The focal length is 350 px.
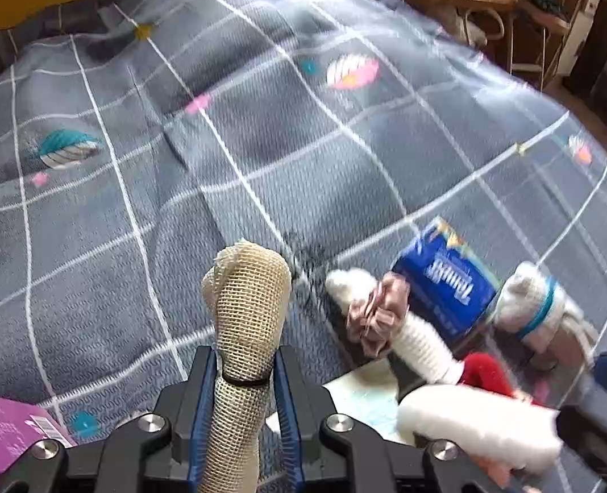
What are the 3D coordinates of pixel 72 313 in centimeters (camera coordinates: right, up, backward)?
(-16.5, -4.7, -20.8)

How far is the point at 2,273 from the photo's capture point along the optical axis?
0.715 ft

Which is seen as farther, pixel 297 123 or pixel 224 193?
pixel 297 123

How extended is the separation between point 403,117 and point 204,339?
0.266 metres

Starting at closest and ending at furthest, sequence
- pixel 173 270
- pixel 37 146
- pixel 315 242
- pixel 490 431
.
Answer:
pixel 490 431, pixel 173 270, pixel 315 242, pixel 37 146

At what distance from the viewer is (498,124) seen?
346mm

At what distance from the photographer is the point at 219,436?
105 mm

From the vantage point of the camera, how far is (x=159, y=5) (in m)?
0.395

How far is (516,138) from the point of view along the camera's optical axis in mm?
353

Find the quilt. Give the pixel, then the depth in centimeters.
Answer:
[195,162], 27.7 centimeters

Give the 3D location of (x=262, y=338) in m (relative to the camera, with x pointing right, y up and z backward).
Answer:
(-0.014, -0.032, -0.119)

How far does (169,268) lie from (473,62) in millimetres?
622

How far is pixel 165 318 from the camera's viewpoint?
0.210m

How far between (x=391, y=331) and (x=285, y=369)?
104 millimetres

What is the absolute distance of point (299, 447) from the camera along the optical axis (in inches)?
2.99

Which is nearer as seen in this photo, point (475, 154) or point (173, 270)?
point (173, 270)

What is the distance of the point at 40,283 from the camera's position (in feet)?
0.712

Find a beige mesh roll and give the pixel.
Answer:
(246, 321)

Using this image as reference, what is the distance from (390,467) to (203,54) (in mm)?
400
